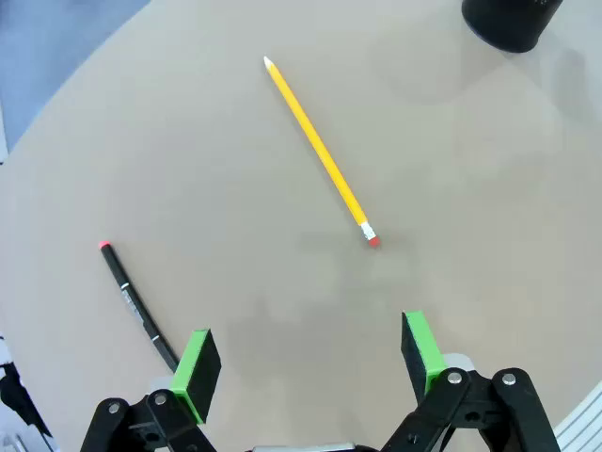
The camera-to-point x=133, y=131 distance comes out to 11.5 in.
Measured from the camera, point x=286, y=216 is 10.2 in away.
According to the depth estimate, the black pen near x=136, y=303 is 10.4 in from the camera.
